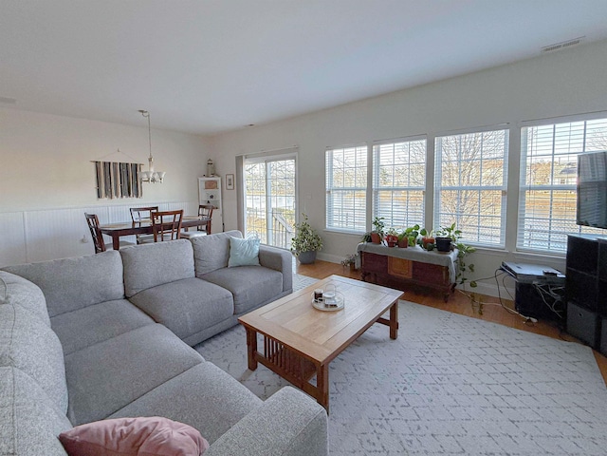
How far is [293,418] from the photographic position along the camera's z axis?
0.87m

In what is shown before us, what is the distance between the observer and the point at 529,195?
321 cm

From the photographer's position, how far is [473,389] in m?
1.88

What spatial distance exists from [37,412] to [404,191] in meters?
4.14

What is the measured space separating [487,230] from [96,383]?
13.0 ft

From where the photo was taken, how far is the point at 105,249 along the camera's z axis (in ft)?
13.1

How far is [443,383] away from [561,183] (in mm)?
2593

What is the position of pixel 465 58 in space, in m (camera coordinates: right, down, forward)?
(1.73, -1.81, 3.03)

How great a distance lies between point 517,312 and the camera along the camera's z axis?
9.44 ft

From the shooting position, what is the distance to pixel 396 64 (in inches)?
123

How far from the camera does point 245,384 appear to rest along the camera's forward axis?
75.5 inches

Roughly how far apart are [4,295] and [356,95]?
4206mm

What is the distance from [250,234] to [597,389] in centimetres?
587

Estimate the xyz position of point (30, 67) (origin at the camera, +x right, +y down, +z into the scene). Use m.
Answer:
(-2.94, -1.72, 3.05)

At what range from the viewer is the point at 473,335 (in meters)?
2.54

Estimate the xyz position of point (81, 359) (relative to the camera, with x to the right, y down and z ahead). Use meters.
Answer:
(-1.16, 0.69, 1.48)

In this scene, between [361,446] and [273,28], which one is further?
[273,28]

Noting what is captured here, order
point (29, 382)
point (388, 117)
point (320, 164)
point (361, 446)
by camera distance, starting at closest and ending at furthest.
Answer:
point (29, 382) → point (361, 446) → point (388, 117) → point (320, 164)

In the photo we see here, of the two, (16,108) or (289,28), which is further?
(16,108)

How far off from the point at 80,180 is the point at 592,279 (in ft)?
23.5

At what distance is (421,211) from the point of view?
3977mm

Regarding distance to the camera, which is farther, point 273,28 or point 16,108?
point 16,108

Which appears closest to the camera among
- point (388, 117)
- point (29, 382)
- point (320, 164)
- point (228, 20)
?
point (29, 382)
